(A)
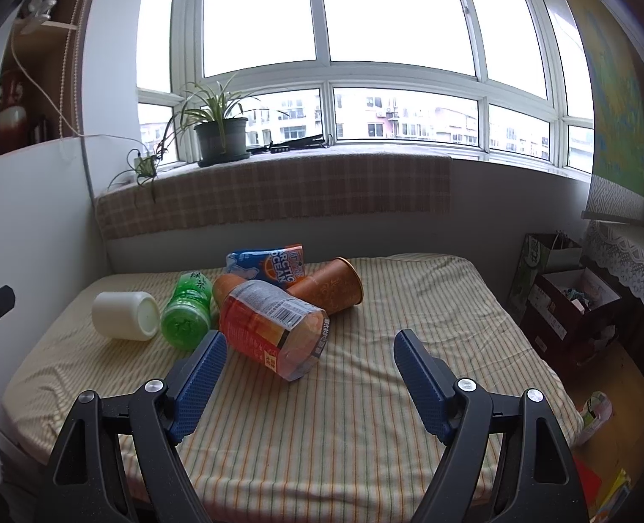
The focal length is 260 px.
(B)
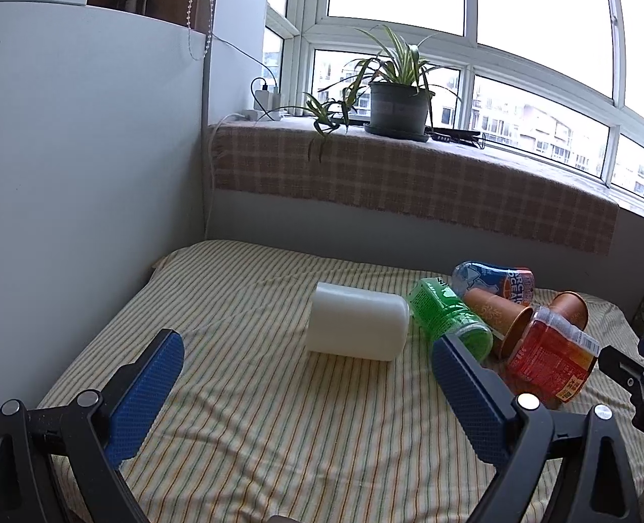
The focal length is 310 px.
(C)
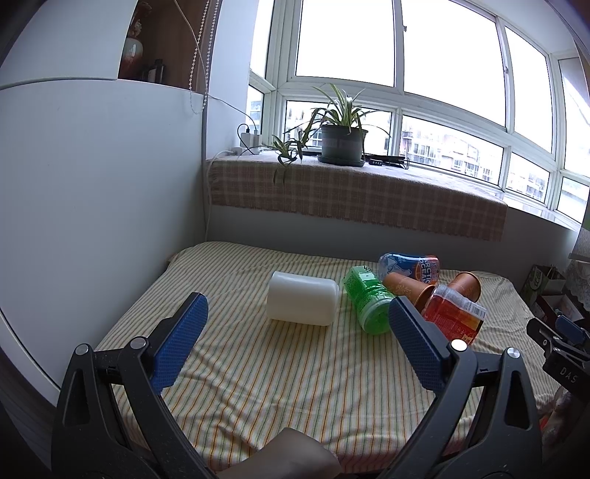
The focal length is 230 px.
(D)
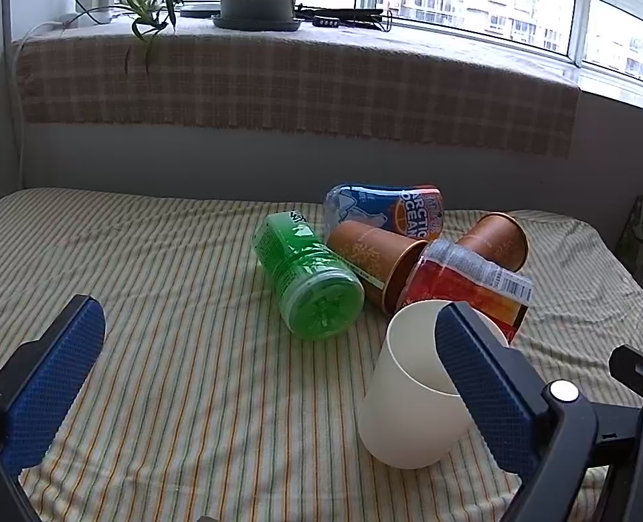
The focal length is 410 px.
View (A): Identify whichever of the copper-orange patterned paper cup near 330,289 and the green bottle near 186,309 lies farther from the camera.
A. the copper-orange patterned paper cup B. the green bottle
A. the copper-orange patterned paper cup
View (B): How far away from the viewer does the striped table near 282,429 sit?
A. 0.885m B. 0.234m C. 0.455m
B. 0.234m
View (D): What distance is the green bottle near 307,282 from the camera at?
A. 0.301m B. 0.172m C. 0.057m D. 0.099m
A. 0.301m
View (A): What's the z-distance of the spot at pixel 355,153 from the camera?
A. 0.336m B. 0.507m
B. 0.507m
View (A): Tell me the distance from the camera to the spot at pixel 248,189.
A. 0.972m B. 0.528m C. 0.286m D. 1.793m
B. 0.528m
